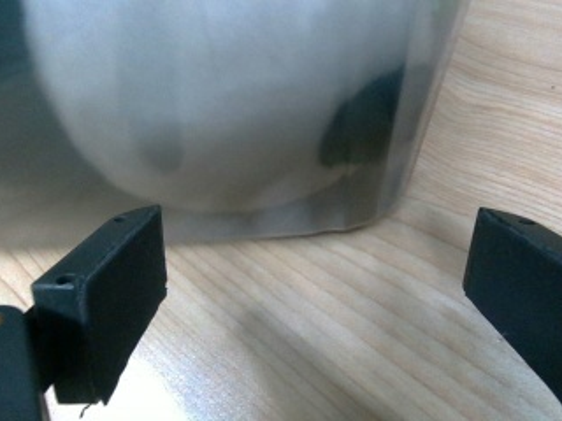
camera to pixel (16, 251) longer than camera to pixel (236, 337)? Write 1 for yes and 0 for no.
1

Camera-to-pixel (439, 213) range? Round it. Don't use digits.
Thirteen centimetres

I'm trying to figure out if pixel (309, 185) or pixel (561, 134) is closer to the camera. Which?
Pixel (309, 185)

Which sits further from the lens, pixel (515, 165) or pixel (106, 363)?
Pixel (515, 165)

